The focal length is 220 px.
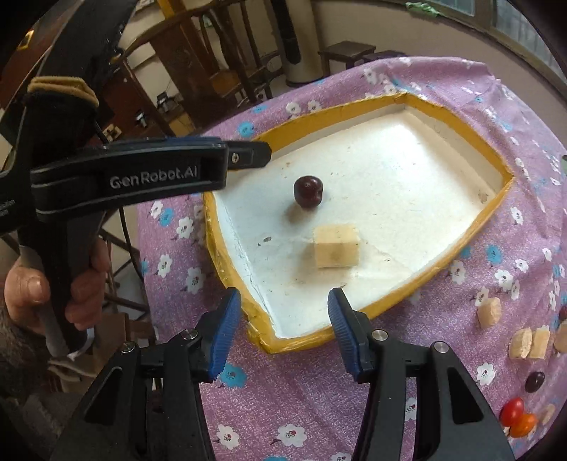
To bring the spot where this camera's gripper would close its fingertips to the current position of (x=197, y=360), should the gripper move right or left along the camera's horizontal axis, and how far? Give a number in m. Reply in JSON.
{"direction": "left", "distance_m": 0.031}

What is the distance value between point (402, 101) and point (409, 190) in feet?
0.503

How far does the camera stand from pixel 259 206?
0.213 meters

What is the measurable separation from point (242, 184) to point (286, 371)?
186 millimetres

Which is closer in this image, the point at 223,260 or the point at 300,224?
the point at 223,260

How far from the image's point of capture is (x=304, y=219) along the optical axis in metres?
0.196

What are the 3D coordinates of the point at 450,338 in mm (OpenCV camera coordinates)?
(136, 82, 122)

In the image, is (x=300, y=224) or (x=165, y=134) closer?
(x=300, y=224)

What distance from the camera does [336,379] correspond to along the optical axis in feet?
0.444

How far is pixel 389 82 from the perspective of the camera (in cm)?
25.5

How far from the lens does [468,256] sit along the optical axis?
0.144 m

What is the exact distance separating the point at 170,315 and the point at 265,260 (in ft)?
0.353

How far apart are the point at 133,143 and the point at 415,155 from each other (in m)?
0.255

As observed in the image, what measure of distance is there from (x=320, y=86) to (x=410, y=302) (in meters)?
0.286

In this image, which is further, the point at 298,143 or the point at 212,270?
the point at 298,143

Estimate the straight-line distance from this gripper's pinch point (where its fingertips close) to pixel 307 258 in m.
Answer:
0.057

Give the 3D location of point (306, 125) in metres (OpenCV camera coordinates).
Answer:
(0.028, -0.123, 0.219)

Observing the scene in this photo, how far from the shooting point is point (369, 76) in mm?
248

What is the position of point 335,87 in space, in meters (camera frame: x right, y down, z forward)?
(0.076, -0.212, 0.249)

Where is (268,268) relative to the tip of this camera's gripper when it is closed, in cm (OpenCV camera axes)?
(-1.2, -1.0, 5.3)

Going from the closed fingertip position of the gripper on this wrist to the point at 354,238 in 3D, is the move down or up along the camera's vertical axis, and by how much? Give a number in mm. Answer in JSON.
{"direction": "up", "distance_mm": 36}

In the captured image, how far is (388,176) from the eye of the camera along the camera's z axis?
0.197 meters

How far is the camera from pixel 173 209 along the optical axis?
0.772 feet

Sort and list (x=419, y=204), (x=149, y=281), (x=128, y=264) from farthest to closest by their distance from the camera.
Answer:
(x=128, y=264) → (x=149, y=281) → (x=419, y=204)

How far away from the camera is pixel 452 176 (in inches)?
7.04

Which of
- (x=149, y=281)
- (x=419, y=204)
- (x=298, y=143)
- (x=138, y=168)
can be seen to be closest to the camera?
(x=138, y=168)

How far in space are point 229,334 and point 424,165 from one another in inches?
9.46
